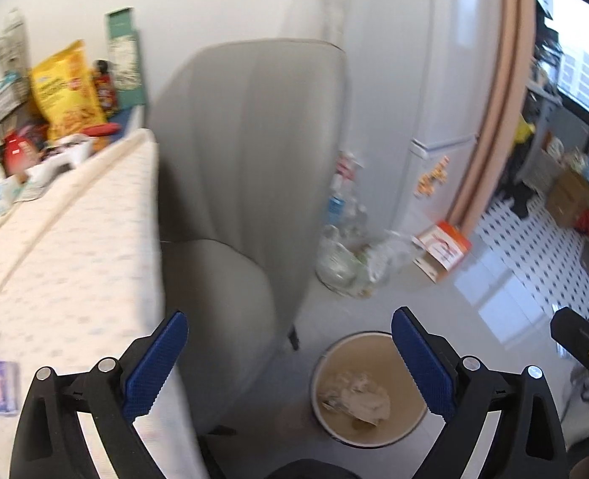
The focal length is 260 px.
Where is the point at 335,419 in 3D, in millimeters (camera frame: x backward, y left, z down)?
(-562, -111, 474)

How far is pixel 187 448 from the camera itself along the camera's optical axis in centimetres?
13.0

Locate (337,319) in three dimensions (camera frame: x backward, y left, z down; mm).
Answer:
(-955, -167, 304)

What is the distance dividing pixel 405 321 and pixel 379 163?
0.931 metres

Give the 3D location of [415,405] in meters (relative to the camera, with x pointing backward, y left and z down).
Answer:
(-0.418, -0.254, 0.346)

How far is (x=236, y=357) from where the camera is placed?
443mm

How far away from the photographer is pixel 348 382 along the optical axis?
62.0cm

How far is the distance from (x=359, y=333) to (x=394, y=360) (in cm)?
12.5

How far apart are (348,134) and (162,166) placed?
0.762 meters

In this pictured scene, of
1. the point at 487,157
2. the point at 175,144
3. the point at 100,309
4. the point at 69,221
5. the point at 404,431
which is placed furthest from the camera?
the point at 487,157

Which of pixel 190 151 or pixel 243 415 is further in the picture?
pixel 243 415

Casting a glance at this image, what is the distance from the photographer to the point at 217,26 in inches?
25.62

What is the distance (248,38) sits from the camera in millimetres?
732

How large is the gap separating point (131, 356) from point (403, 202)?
0.955 m

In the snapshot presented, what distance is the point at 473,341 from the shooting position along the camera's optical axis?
0.846m

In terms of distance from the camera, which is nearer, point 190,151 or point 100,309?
point 100,309

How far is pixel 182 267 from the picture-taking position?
580 millimetres

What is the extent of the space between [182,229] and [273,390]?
597 millimetres

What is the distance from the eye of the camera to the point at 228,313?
1.655 feet

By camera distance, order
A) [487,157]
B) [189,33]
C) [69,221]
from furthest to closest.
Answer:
[487,157]
[189,33]
[69,221]

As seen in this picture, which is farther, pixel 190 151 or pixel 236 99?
pixel 190 151

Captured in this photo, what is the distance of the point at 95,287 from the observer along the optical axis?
0.643ft

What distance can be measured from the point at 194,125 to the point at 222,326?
0.422 metres
